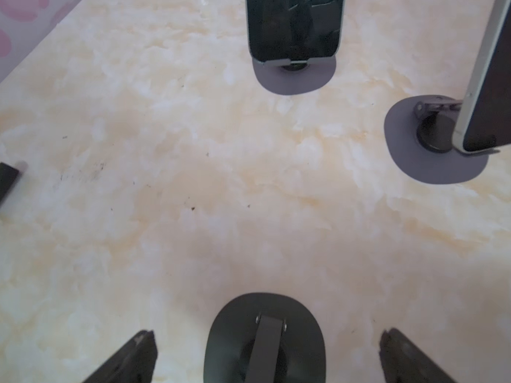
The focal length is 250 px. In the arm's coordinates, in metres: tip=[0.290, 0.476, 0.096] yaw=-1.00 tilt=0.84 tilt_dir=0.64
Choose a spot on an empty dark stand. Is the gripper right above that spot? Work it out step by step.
Empty dark stand: at (264, 357)
Going straight down, the gripper lands at: (274, 329)
Gap right in the picture ≈ -0.005 m
Gap up in the picture ≈ -0.013 m
Picture right, in the arm's axes = (cos(yaw), sin(yaw)) = (cos(-1.00), sin(-1.00)) = (0.540, -0.841)
Picture up, in the arm's axes = (-sin(yaw), cos(yaw)) = (0.841, 0.540)
Move = gap right × picture right + gap up × picture up = -0.005 × (0.540, -0.841) + (-0.013) × (0.841, 0.540) = (-0.014, -0.003) m
New position = tip + move = (0.290, 0.476) + (-0.014, -0.003) = (0.276, 0.473) m
Distance to move = √((-0.014)² + (-0.003)²) = 0.014 m
Lined up (within 0.02 m)? 0.014 < 0.02, so yes
